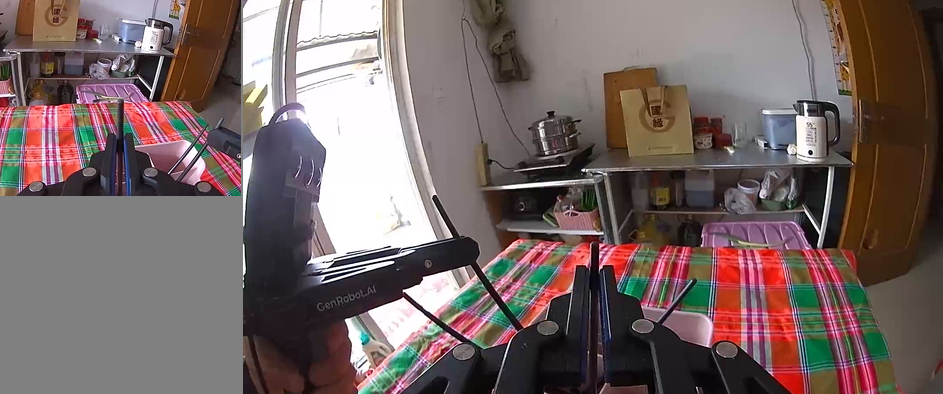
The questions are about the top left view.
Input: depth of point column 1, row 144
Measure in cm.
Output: 33.8
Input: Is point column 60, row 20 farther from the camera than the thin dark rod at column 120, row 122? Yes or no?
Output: Yes
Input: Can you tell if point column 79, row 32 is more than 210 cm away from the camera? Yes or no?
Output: No
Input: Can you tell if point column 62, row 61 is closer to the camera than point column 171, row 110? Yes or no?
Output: No
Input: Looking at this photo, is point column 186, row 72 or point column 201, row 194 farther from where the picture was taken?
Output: point column 186, row 72
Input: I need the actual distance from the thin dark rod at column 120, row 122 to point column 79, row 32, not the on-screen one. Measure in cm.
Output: 125.7
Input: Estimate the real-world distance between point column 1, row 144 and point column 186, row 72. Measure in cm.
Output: 148.3
